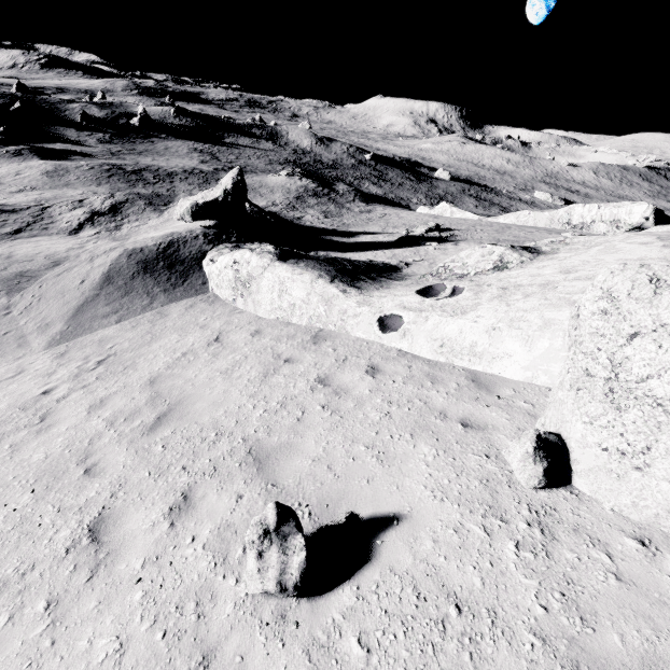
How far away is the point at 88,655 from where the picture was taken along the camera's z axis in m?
3.22

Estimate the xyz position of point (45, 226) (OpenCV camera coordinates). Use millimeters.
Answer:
(-18378, -6893, 22026)

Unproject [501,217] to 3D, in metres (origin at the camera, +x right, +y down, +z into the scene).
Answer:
(15.93, -11.28, 32.79)

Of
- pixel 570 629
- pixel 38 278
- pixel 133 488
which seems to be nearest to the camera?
pixel 570 629

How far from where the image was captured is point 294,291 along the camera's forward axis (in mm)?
10676

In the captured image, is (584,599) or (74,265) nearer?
(584,599)

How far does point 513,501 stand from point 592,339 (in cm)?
201

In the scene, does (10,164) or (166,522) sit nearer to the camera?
(166,522)

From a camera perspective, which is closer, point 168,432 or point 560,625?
point 560,625

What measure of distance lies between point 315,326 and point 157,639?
24.7ft

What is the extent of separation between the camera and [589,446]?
12.2 feet

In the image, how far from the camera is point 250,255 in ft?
38.8

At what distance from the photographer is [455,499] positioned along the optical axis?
4036mm

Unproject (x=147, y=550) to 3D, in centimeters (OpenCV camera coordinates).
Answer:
(-223, 256, 411)

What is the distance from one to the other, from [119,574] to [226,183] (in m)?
18.4

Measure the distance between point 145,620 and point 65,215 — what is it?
2842 cm

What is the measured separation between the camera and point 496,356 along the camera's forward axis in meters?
6.49

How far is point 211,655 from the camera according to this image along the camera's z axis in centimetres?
303

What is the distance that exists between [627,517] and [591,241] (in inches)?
358

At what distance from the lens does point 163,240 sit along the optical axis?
54.5 ft

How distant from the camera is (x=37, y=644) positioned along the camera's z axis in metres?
3.39

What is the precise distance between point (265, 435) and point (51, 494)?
326 cm

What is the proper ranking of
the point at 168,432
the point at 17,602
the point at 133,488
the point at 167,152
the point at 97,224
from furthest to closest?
the point at 167,152 > the point at 97,224 > the point at 168,432 > the point at 133,488 > the point at 17,602
